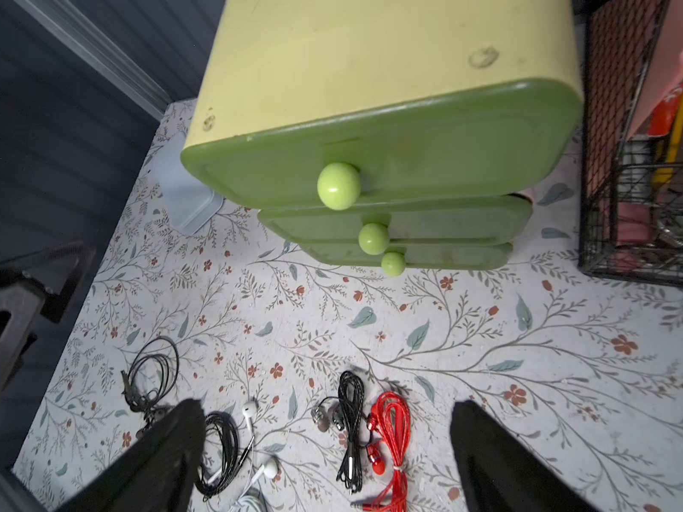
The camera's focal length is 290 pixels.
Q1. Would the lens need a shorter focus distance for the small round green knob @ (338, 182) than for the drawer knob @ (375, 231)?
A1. Yes

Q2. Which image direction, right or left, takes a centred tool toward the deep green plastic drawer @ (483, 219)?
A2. Right

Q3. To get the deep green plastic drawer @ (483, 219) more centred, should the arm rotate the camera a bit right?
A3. Yes

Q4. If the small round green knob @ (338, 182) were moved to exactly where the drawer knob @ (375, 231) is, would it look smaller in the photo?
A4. Yes

